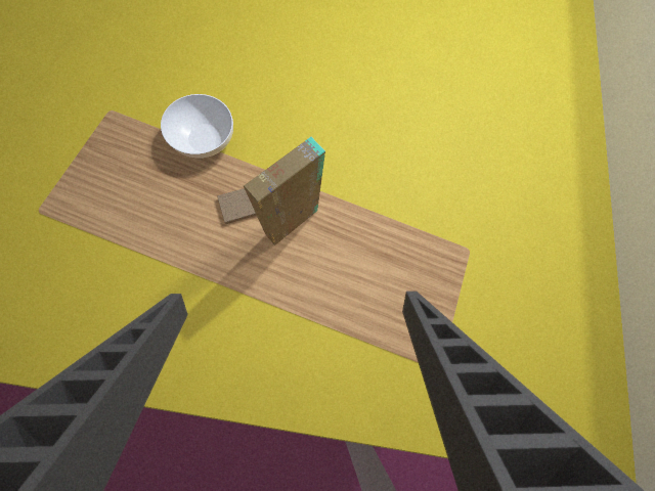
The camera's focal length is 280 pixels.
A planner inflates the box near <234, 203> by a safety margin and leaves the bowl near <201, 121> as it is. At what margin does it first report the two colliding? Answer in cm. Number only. 6.3
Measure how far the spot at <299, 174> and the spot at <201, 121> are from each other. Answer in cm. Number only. 30.0
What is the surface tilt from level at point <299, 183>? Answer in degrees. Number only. 90
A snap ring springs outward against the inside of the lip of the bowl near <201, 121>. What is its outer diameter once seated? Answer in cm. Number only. 10.7
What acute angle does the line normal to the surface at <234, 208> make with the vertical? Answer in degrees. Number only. 0
